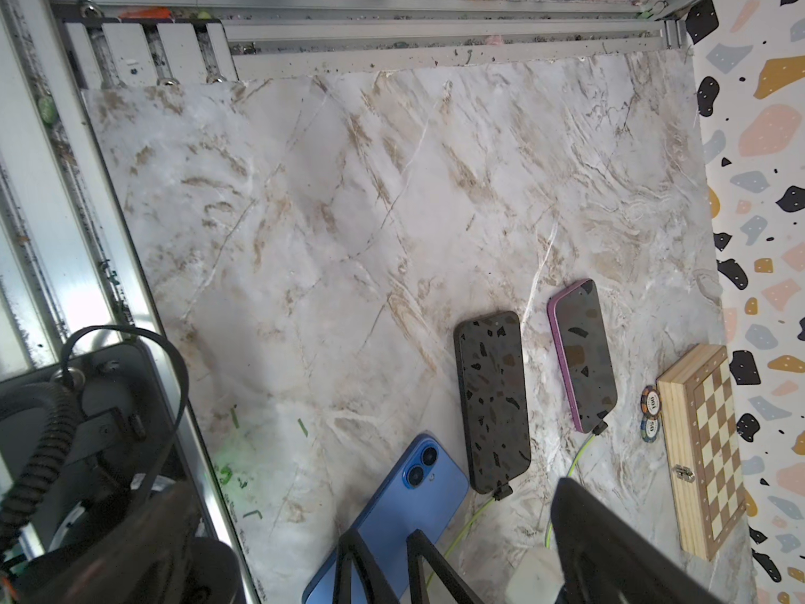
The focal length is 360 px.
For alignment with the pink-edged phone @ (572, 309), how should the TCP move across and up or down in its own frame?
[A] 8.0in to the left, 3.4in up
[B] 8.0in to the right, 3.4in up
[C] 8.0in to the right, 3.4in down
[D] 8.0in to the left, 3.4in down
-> C
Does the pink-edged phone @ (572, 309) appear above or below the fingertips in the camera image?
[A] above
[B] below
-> A
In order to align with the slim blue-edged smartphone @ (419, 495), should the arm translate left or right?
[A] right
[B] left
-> A
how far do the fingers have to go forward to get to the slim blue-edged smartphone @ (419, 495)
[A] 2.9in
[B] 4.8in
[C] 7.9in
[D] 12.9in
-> B
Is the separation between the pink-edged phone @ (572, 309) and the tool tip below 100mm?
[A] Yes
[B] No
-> B
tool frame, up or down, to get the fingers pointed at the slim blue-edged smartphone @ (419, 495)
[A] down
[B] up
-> A
